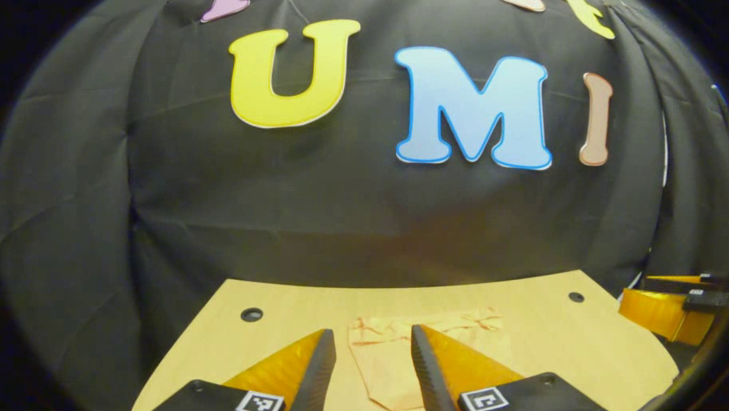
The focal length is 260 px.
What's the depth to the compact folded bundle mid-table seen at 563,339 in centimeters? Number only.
37.2
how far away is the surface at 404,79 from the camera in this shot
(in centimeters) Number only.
54.6
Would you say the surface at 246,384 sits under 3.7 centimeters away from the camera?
No
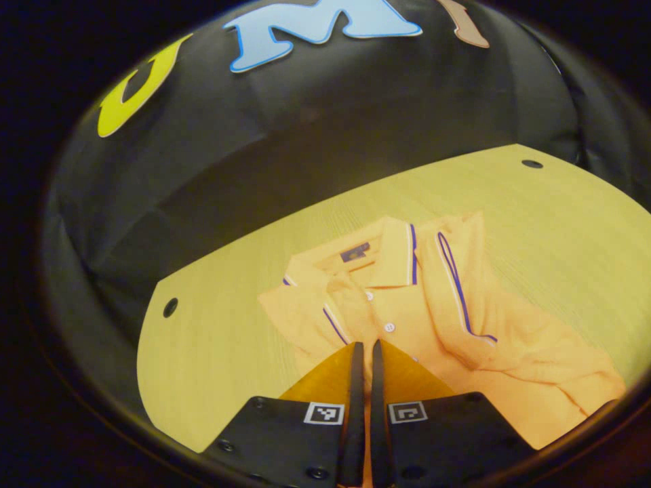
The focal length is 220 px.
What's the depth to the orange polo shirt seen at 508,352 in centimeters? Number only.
10.3
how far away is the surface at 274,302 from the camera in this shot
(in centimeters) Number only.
24.2
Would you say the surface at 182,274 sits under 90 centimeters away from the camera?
Yes
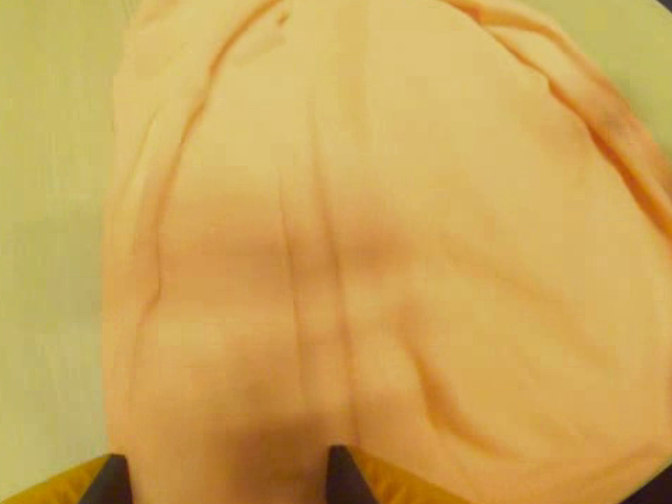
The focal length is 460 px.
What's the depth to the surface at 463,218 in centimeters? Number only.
19.6
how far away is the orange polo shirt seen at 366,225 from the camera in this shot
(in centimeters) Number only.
18.6
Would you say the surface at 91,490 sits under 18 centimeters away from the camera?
Yes
